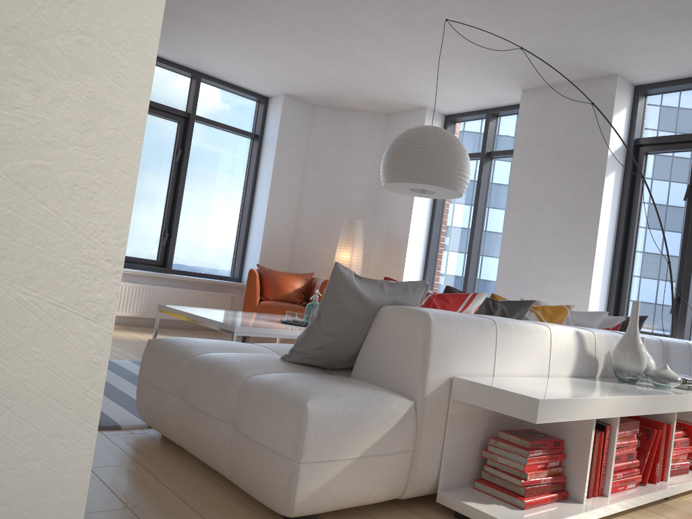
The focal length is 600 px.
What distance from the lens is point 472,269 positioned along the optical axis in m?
6.81

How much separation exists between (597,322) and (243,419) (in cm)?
233

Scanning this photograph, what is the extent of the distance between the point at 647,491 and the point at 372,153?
18.6 feet

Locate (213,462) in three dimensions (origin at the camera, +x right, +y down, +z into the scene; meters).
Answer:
(-0.48, 0.73, 2.17)

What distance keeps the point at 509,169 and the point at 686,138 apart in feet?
6.07

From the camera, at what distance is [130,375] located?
3791mm

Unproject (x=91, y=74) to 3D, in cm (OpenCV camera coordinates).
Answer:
(-13, -9, 30)

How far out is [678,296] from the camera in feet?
16.9

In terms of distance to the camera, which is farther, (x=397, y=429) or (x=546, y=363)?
(x=546, y=363)

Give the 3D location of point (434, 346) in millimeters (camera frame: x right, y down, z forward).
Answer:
(320, 312, 2155)

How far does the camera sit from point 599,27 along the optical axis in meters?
4.59

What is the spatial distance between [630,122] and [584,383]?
3875 millimetres

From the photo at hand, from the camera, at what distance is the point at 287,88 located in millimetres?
7215

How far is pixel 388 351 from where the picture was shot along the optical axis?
89.2 inches

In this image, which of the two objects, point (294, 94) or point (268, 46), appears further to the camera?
point (294, 94)

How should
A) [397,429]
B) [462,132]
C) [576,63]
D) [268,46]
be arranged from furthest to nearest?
[462,132]
[268,46]
[576,63]
[397,429]

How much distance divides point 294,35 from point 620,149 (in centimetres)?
319

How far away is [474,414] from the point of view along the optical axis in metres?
2.29

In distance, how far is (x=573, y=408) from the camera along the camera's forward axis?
2.08 meters

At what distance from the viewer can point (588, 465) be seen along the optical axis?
90.0 inches

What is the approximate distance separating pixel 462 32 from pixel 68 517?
5244mm

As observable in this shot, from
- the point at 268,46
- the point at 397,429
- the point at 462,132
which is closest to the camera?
the point at 397,429

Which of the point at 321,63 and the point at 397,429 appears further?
the point at 321,63
